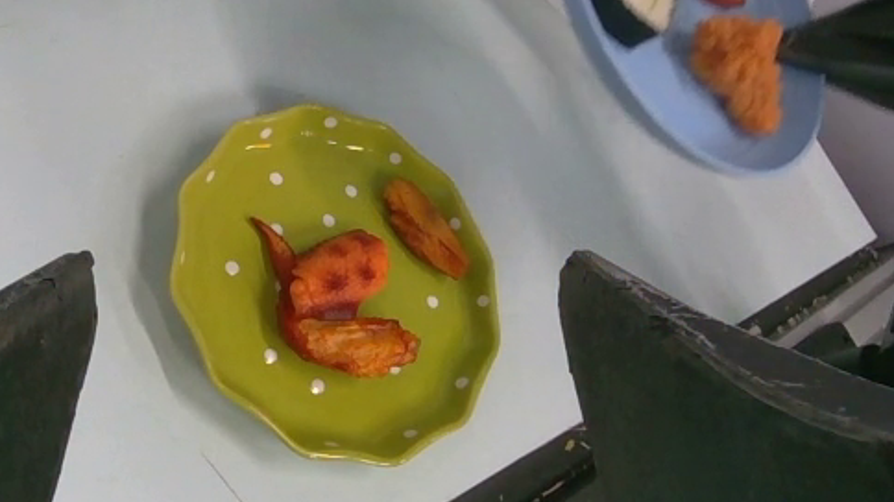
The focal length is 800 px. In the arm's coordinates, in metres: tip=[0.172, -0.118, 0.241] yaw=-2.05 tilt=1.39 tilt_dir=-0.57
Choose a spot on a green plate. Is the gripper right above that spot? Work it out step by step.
Green plate: pixel (298, 167)
Where the gripper would land: (73, 455)
Error right in the image: about 0.099 m
Error up in the image: about 0.162 m
Image right, in the arm's axes = (cos(yaw), sin(yaw)) = (cos(-2.05), sin(-2.05)) = (-0.461, -0.887)
Image up, in the arm's axes = (-sin(yaw), cos(yaw)) = (0.887, -0.461)
Move = error right * image right + error up * image up = 0.099 * (-0.461, -0.887) + 0.162 * (0.887, -0.461) = (0.098, -0.162) m
Target = tip + move = (0.172, -0.118) + (0.098, -0.162) = (0.270, -0.280) m
Length of the move = sqrt(0.098^2 + (-0.162)^2) = 0.189 m
Lined up (within 0.02 m)? 0.189 >= 0.02, so no
